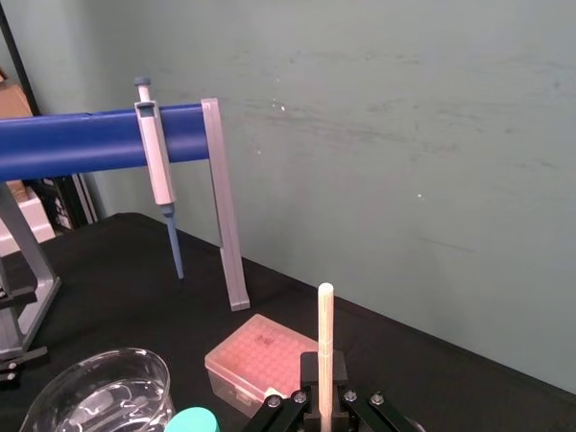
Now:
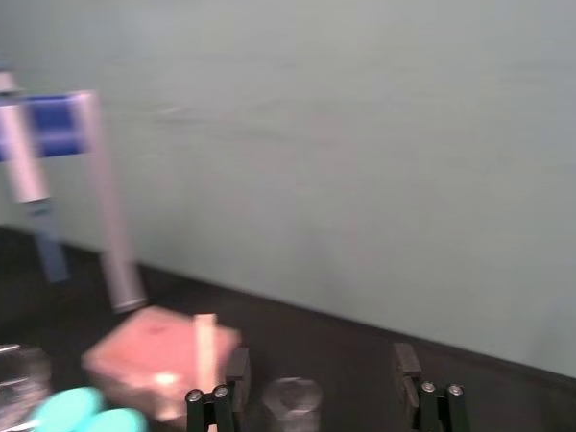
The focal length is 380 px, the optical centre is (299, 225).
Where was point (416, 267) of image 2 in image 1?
[541, 292]
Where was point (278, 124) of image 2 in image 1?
[394, 126]
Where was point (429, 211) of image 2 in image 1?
[566, 232]
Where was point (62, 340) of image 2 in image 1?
[180, 332]
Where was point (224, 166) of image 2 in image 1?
[332, 167]
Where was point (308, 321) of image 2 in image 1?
[417, 346]
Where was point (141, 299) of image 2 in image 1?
[249, 299]
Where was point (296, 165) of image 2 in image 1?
[409, 170]
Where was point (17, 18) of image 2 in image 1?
[156, 25]
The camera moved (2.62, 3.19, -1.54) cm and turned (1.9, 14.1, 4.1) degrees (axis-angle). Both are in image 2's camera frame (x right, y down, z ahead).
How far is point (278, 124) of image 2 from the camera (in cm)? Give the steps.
Match in image 1: (394, 126)
Lens distortion: small
Without the rotation = (394, 126) rotated by (-1.9, -14.1, -4.1) degrees = (292, 139)
Disparity in y = 139 − 124 = 15 px
Pixels from centre = 139 − 225 = -86 px
Depth = (focal length × move down − pixels from centre × move ahead) ÷ disparity = (380 × 3.19 − (-86) × (-1.54)) ÷ 15 = (1212.2 − 132.44) ÷ 15 = 1079.76 ÷ 15 = 72.0 cm
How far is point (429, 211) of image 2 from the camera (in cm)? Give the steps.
Match in image 1: (566, 232)
Lens distortion: small
Without the rotation = (566, 232) rotated by (-1.9, -14.1, -4.1) degrees = (445, 229)
Disparity in y = 229 − 211 = 18 px
Pixels from centre = 229 − 225 = 4 px
Depth = (focal length × move down − pixels from centre × move ahead) ÷ disparity = (380 × 3.19 − 4 × (-1.54)) ÷ 18 = (1212.2 − (-6.16)) ÷ 18 = 1218.36 ÷ 18 = 67.7 cm
